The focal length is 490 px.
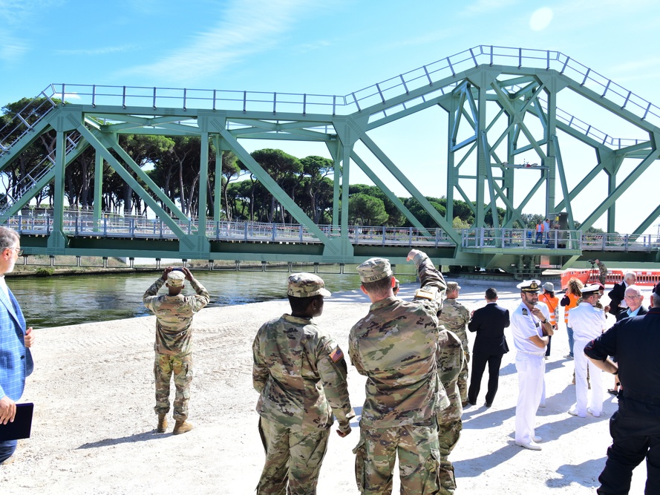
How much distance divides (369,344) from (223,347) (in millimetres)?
7352

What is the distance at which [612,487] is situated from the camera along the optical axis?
3453mm

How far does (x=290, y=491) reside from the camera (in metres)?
3.39

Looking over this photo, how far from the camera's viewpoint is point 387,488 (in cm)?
327

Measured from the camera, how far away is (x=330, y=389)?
3.26 m

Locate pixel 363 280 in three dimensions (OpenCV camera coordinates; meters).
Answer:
(0.23, 0.23, 3.38)

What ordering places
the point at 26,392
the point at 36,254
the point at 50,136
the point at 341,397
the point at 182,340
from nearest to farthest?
the point at 341,397
the point at 182,340
the point at 26,392
the point at 36,254
the point at 50,136

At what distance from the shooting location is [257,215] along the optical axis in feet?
242

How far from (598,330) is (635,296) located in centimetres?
65

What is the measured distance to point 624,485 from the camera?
3.43 m

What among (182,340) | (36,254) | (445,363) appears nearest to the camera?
(445,363)

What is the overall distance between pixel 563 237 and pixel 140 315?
60.5 feet

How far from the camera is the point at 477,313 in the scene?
20.2 ft

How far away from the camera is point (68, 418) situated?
6065 millimetres

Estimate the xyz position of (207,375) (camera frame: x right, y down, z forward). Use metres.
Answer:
(-1.97, 2.06, 7.92)

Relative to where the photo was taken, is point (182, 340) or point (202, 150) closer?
point (182, 340)

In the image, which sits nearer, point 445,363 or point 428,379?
point 428,379

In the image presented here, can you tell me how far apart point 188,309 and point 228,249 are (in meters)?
16.4

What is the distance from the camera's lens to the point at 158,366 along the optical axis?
537 cm

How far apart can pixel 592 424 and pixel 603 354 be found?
8.63 ft

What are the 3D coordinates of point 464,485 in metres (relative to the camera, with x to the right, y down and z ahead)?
(1.13, 2.00, 4.11)

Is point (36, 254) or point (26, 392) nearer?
point (26, 392)

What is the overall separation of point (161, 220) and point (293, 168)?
41352mm
